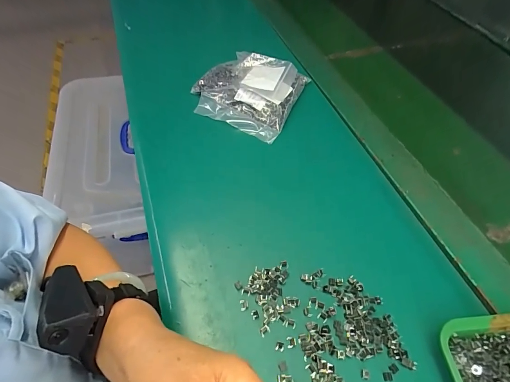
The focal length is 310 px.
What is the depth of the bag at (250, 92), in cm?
46.7
